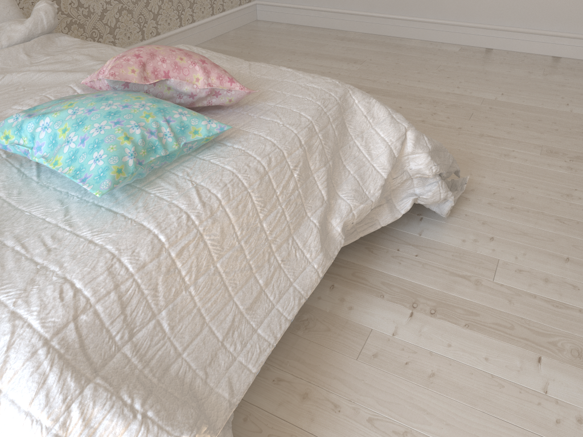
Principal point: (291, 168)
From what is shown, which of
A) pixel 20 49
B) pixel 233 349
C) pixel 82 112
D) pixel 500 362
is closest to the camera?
pixel 233 349

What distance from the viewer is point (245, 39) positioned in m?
3.74

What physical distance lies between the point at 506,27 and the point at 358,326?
9.02 feet

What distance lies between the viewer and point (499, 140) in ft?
7.44

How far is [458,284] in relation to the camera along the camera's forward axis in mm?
1470

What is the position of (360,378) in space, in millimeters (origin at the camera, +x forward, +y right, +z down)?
(1199, 165, 503)

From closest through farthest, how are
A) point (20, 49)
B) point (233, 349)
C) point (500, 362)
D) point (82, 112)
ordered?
point (233, 349), point (82, 112), point (500, 362), point (20, 49)

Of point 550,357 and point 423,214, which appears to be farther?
point 423,214

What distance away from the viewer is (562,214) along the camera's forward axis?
1.77 meters

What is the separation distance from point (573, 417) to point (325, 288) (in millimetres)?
665

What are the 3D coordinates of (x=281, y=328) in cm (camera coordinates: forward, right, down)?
(104, -2, 33)

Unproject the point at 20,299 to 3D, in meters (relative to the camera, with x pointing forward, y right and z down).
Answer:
(0.74, -0.40, 0.19)

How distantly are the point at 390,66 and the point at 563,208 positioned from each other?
1.61 metres

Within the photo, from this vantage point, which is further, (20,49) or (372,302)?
(20,49)

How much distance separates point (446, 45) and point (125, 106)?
298cm

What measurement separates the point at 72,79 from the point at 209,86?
0.62 m

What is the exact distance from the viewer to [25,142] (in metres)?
1.02

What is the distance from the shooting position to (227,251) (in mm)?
1003

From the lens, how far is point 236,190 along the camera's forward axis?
3.45ft

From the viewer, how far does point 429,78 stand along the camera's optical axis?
117 inches

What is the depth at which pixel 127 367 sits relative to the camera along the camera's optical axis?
77 centimetres

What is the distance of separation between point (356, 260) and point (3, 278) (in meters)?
1.03

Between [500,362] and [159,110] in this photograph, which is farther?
[500,362]
